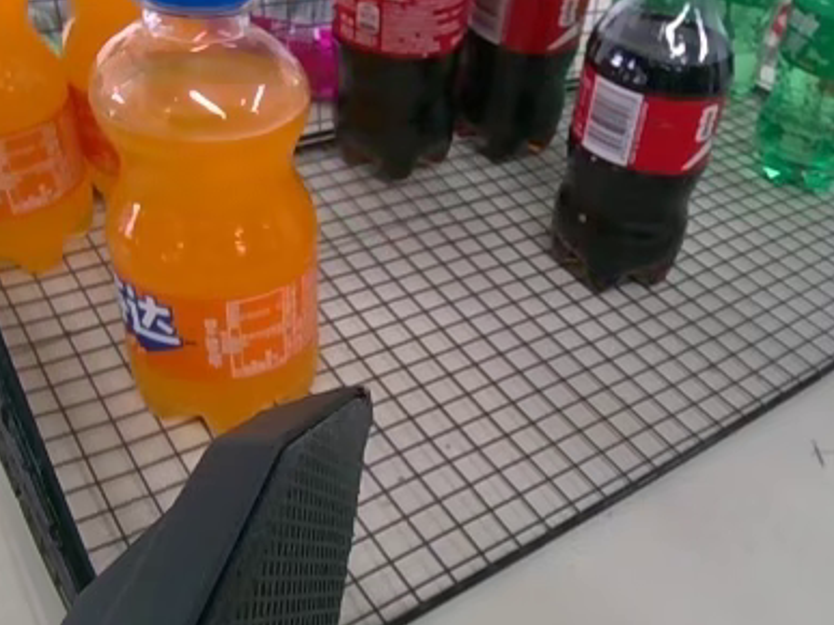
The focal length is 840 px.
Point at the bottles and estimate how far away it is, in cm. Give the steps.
Position in the image: (212, 197)
Endpoints: (114, 184), (293, 161)
Size in pixels = sqrt((293 - 114)^2 + (184 - 161)^2) = 180 px
Physical size ≈ 4.8 cm
Depth = focal length * physical size / size in pixels = 840 * 4.8 / 180 = 22.4 cm
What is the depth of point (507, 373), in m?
0.335
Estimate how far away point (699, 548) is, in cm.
28.4
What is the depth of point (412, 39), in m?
0.368
